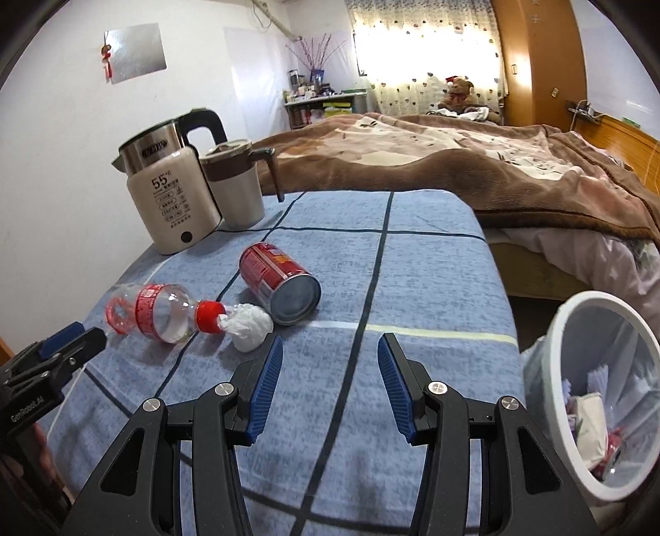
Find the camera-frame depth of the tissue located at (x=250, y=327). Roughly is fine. 0.19 metres
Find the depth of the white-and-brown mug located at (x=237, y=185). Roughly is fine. 0.34 metres
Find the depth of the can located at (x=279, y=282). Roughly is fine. 0.20 metres
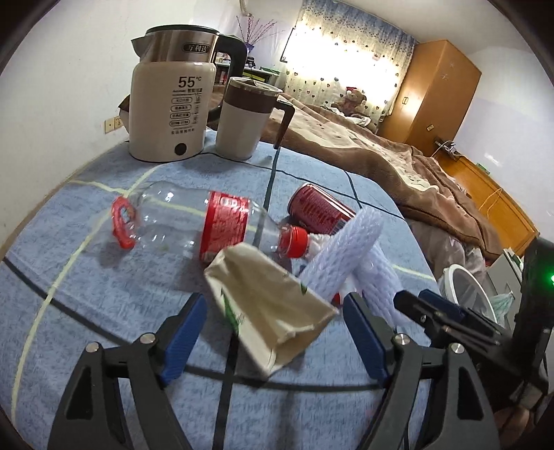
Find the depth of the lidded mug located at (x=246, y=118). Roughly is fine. 0.29 metres
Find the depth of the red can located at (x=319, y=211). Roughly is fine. 0.23 metres
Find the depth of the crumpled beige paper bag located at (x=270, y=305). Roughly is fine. 0.14 metres
